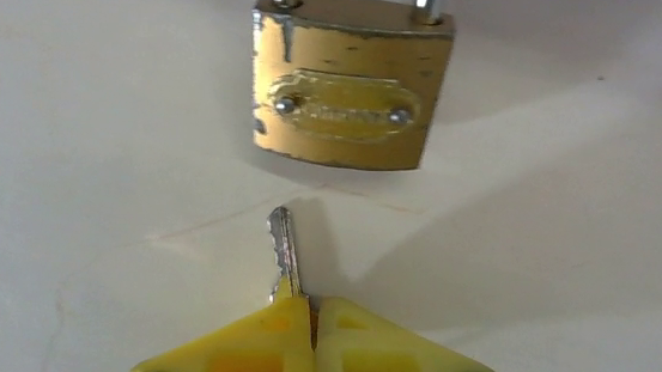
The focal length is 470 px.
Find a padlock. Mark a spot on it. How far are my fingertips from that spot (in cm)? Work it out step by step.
Where the fingertips would meet: pixel (314, 325), depth: about 9.4 cm
Padlock: pixel (348, 67), depth: about 7.0 cm
Ahead = object depth - fingertip depth = 7.0 - 9.4 = -2.4 cm
Right of the fingertips: about 0.5 cm
Down from the fingertips: about -4.7 cm
Total distance = sqrt(ahead^2 + right^2 + down^2) = sqrt((-2.4)^2 + 0.5^2 + (-4.7)^2) = 5.3 cm
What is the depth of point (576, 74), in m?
0.087
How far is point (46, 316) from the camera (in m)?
0.101
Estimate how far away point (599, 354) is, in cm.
9.4
